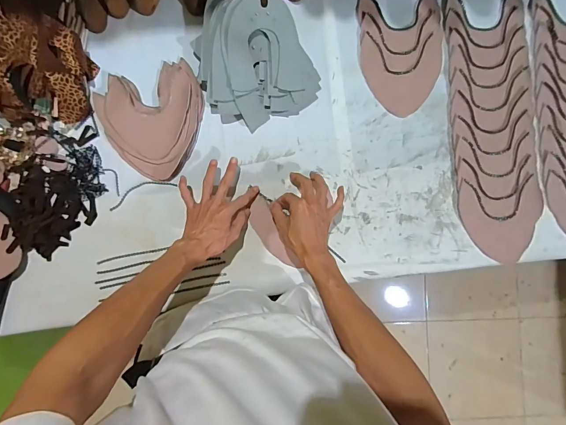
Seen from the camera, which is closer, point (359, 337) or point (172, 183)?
point (359, 337)

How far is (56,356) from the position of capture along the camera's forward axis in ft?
1.000

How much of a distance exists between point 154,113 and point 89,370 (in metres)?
0.458

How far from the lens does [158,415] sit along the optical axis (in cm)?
29.0

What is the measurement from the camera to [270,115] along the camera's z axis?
0.639 m

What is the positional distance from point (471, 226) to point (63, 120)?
2.653 feet

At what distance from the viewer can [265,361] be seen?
34.8 cm

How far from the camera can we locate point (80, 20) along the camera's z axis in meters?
0.583

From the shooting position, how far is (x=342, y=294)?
0.480m

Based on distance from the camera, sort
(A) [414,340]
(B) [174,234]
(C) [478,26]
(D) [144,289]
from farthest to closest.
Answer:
(A) [414,340], (C) [478,26], (B) [174,234], (D) [144,289]

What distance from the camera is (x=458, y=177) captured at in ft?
2.209

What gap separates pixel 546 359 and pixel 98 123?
1917mm

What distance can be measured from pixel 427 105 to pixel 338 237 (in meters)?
0.325

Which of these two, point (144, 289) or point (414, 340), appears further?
point (414, 340)

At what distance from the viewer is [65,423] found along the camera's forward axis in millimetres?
262

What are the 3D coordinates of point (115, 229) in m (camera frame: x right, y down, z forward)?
(-0.318, 0.032, 0.615)

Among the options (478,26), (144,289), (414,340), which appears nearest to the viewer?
(144,289)

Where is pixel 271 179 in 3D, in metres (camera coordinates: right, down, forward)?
(-0.023, -0.067, 0.647)

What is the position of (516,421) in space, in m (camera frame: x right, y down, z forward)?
(0.978, 0.873, 1.502)

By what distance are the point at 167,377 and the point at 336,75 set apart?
0.587 metres

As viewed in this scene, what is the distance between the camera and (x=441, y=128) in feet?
2.212

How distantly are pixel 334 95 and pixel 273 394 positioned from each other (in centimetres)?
54.2

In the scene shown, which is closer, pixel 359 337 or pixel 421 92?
pixel 359 337
